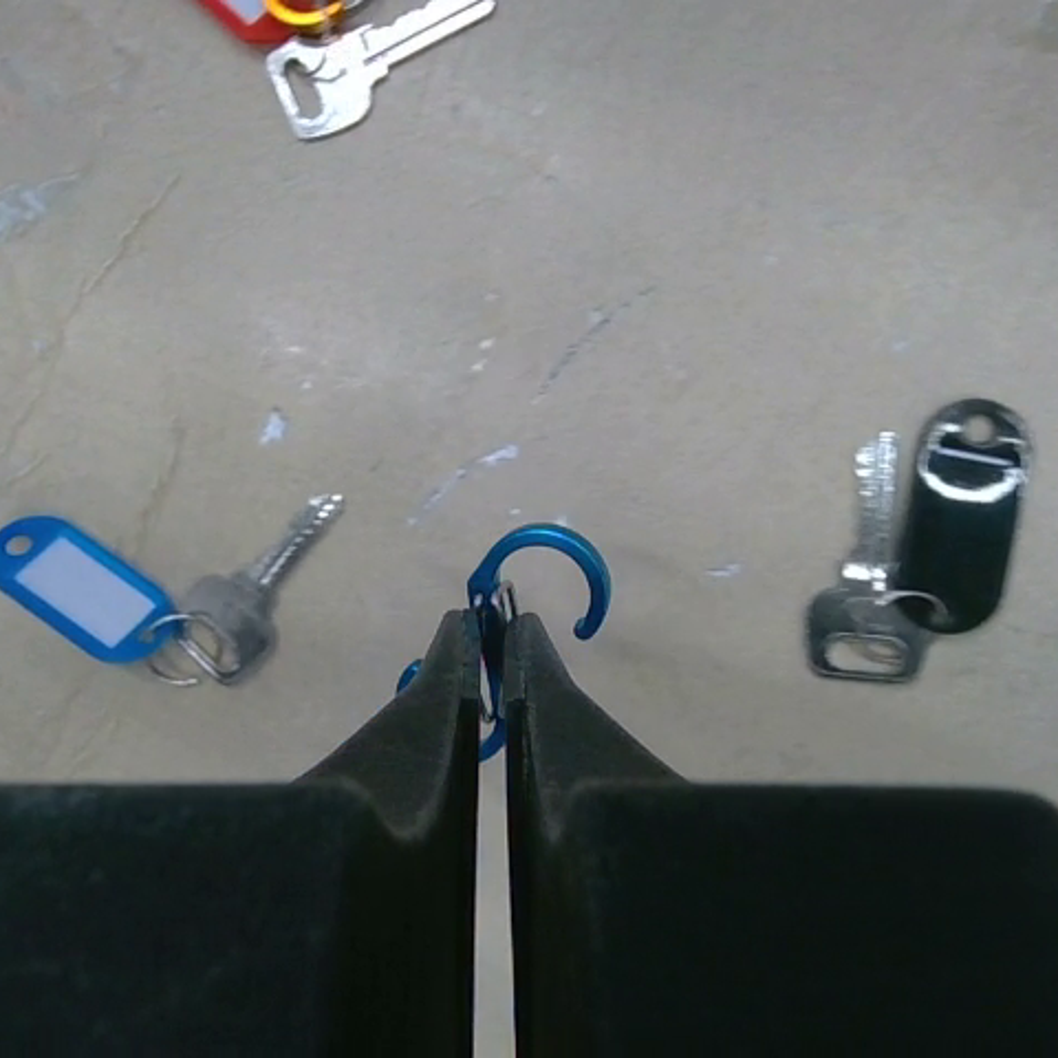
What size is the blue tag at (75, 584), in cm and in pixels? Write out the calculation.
Real size ≈ 4.8 cm
Opposite edges: (1, 530), (159, 646)
Apparent size = √((159 - 1)² + (646 - 530)²) = 196 px
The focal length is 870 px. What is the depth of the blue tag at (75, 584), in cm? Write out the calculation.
Distance from the camera = focal length · real size / apparent size = 870 · 4.8 / 196 = 21.3 cm
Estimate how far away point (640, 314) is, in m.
0.189
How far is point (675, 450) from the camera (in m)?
0.189
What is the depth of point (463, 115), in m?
0.194
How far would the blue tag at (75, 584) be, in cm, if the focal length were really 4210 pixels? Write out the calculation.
Distance from the camera = focal length · real size / apparent size = 4210 · 4.8 / 196 = 103.1 cm
